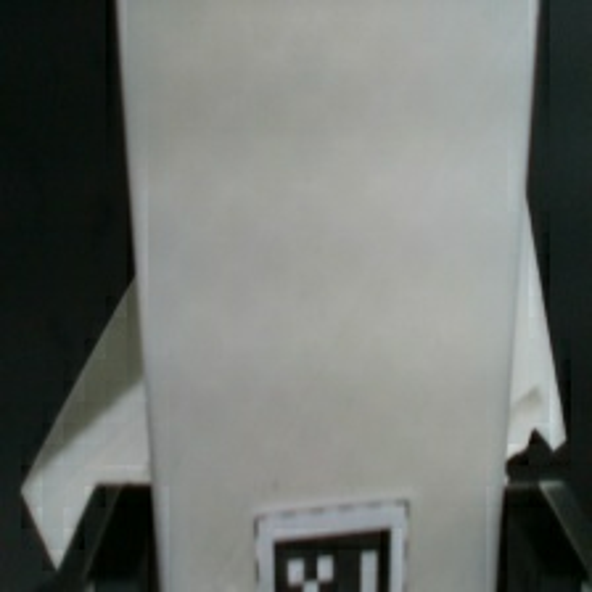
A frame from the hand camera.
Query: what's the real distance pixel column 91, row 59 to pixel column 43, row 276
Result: 0.068 m.
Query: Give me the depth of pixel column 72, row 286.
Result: 0.219 m.
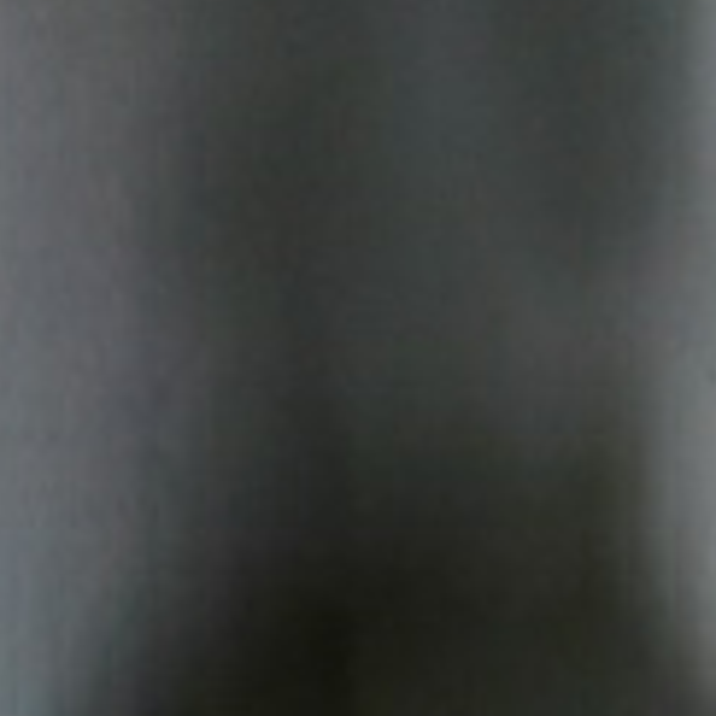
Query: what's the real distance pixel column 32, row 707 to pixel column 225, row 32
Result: 0.052 m.
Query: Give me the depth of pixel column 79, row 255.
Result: 0.100 m.
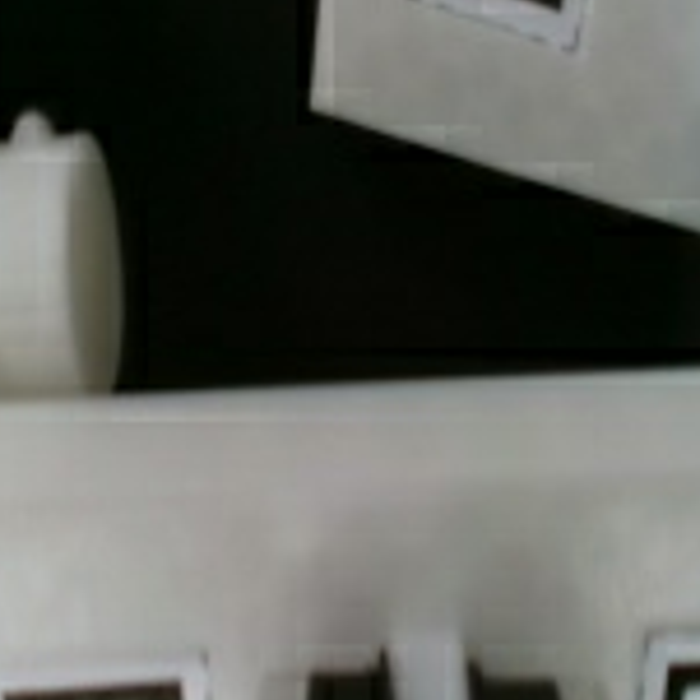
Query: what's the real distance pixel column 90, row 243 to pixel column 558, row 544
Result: 0.059 m.
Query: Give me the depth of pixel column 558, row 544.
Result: 0.069 m.
